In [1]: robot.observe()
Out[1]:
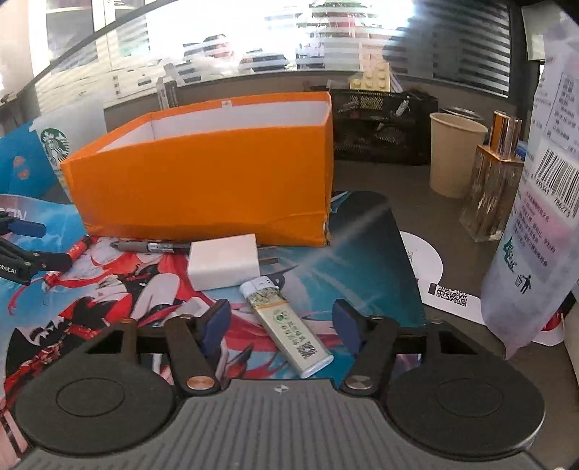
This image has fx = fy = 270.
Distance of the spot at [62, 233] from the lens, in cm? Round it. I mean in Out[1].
31 centimeters
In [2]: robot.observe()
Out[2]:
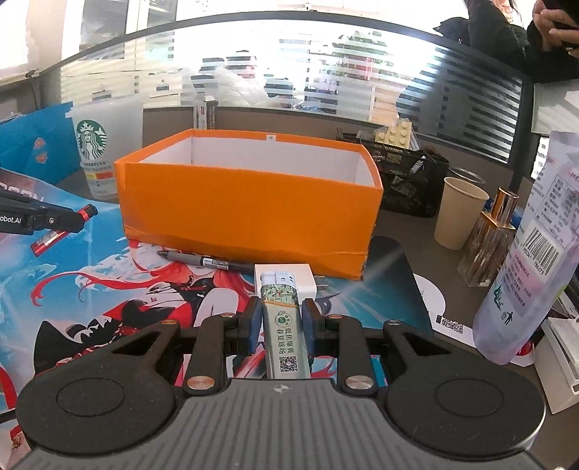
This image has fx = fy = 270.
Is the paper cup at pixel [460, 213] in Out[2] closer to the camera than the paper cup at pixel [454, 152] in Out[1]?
No
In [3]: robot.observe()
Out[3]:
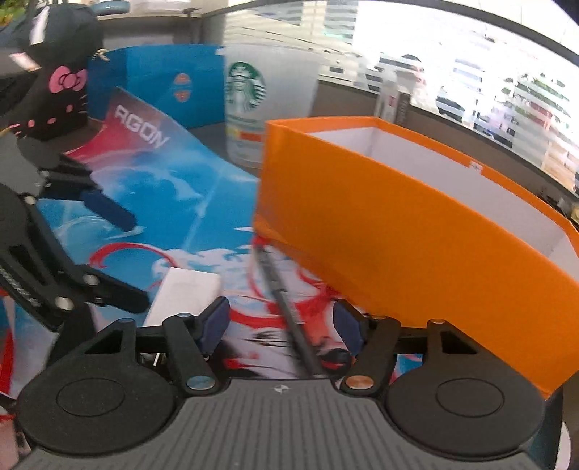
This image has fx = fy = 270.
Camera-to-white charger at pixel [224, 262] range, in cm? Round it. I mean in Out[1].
20 centimeters
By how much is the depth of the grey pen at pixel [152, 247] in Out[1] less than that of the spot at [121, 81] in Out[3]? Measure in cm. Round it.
13 centimeters
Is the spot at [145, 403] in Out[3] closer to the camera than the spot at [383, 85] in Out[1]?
Yes
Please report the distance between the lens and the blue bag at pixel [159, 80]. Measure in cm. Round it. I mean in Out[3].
42 centimeters
